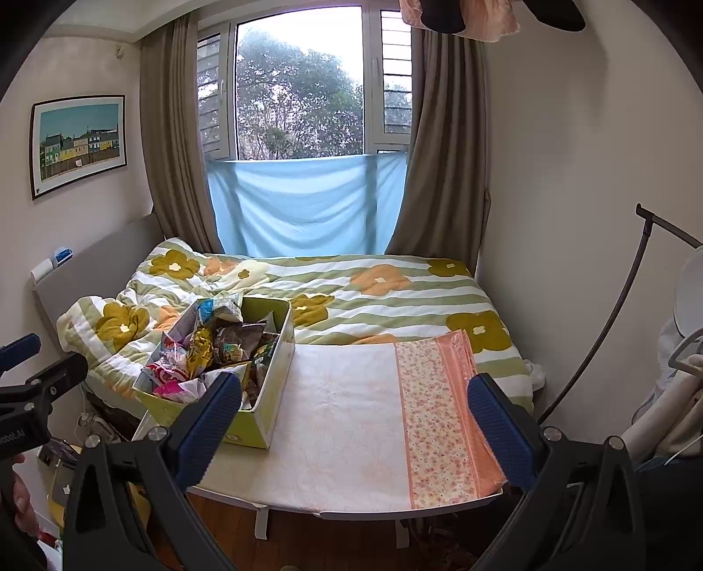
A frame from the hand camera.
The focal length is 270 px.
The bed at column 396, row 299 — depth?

46.0 in

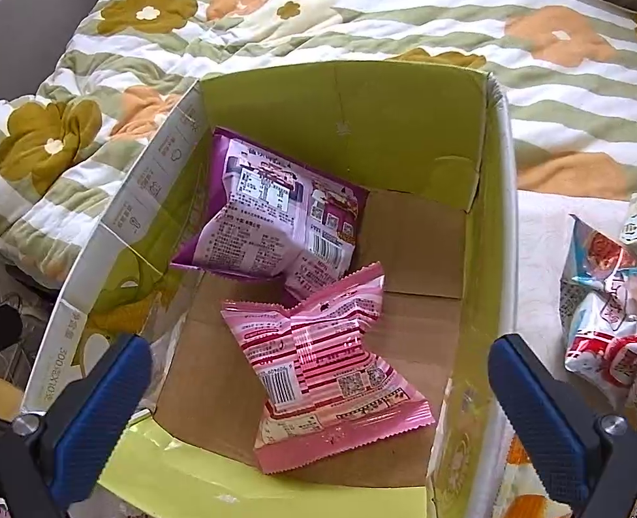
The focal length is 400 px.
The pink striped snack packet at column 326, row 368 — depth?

9.2 in

